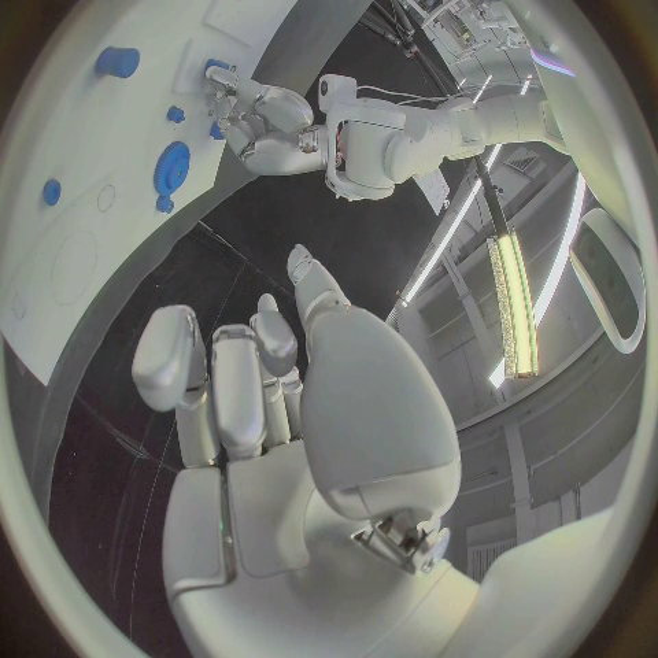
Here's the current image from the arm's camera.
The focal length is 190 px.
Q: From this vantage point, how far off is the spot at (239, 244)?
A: 0.928 metres
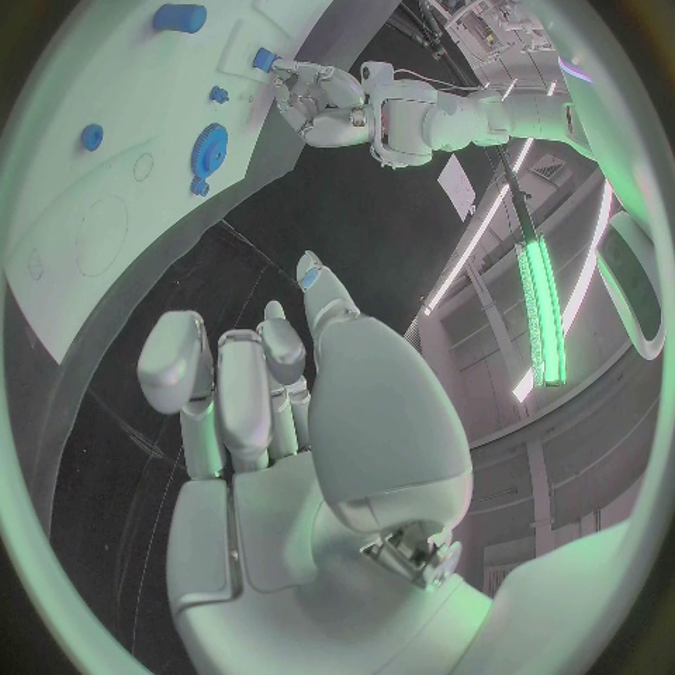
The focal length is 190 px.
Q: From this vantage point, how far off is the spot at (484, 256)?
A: 2.609 metres
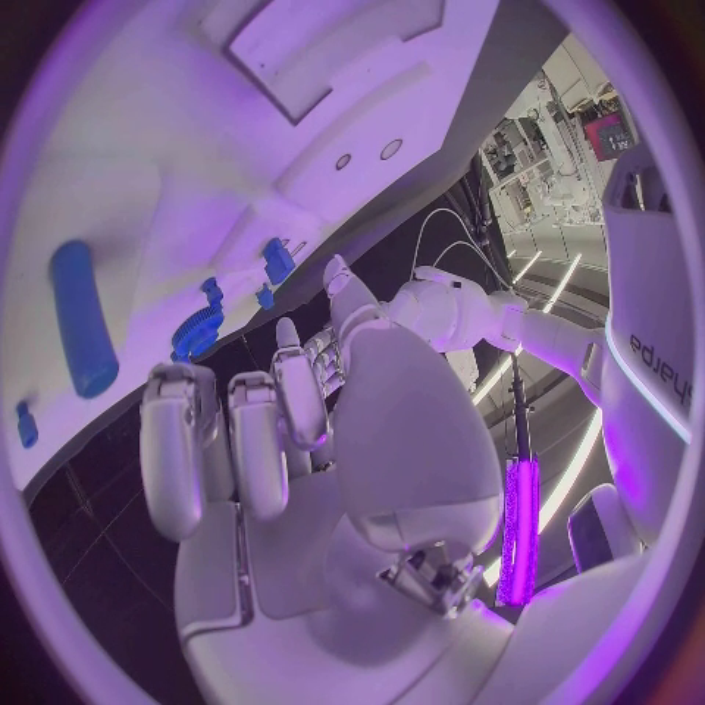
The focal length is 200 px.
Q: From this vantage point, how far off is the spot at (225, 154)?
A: 0.063 metres
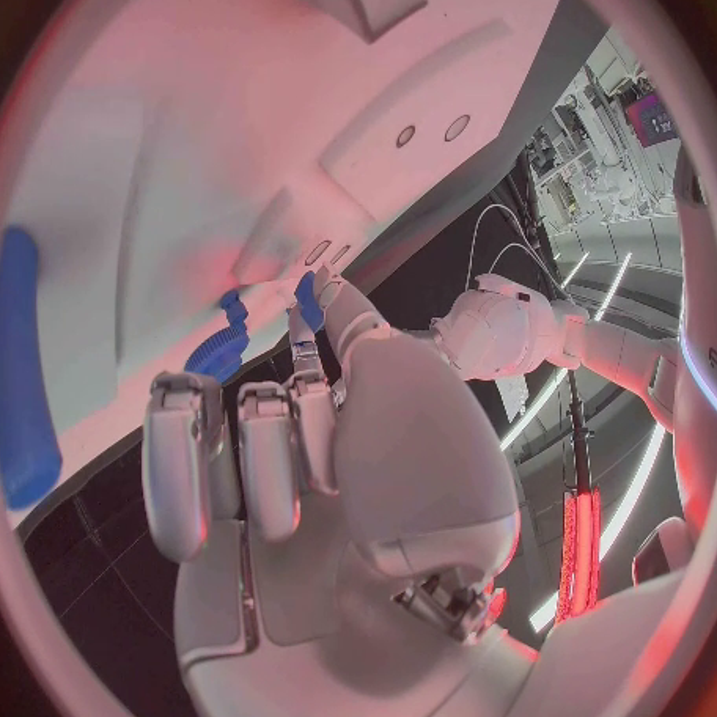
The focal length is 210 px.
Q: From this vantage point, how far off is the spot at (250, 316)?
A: 0.179 metres
